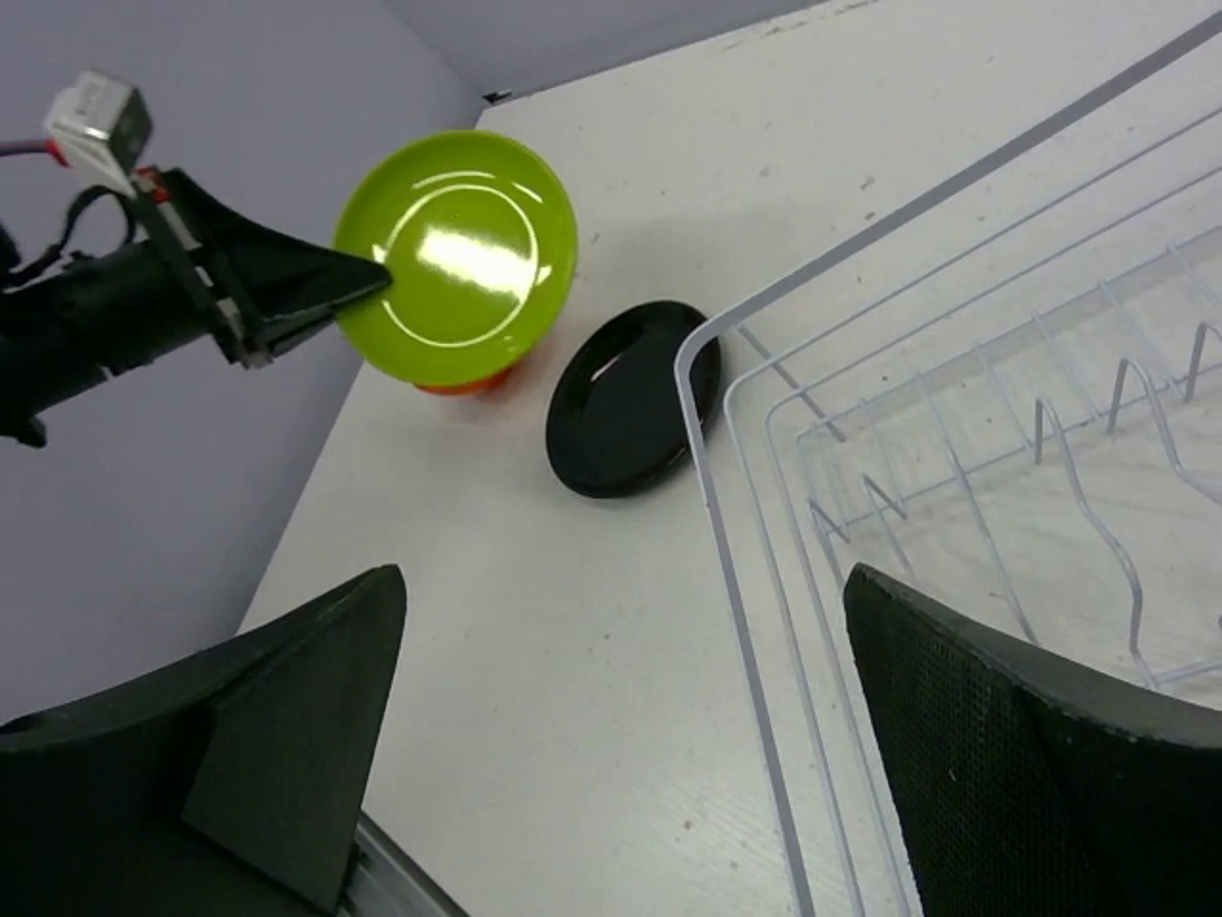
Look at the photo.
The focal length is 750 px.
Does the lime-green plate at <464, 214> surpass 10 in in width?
No
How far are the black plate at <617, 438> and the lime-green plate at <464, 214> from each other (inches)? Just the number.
6.9
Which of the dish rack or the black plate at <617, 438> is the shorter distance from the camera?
dish rack
